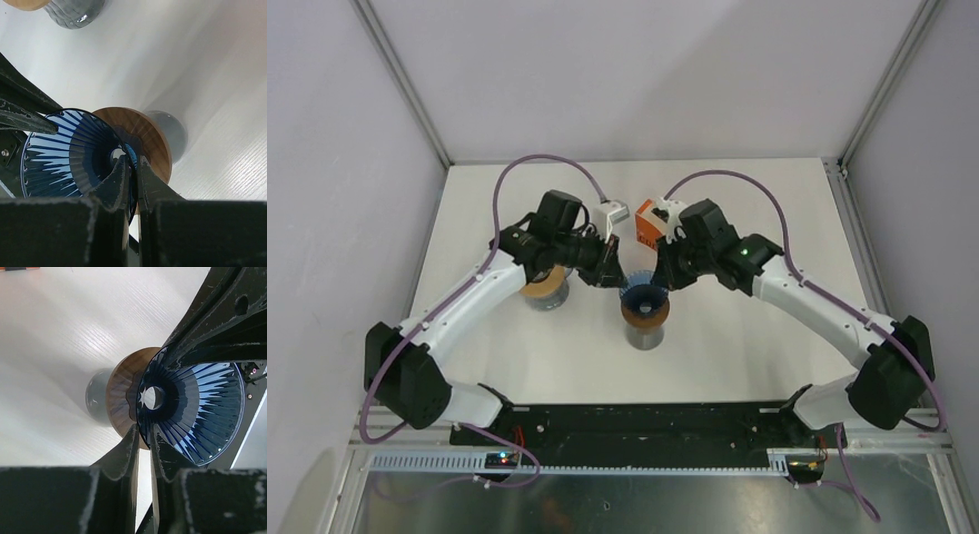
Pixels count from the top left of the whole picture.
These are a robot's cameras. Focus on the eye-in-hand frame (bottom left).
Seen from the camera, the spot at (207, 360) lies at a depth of 15.5 cm.
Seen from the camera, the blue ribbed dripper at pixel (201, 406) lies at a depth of 19.6 cm.
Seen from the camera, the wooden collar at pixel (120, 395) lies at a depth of 19.6 cm.
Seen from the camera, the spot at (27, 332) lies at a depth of 29.2 cm.
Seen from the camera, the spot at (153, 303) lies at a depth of 36.4 cm.
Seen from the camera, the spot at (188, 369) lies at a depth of 19.1 cm.
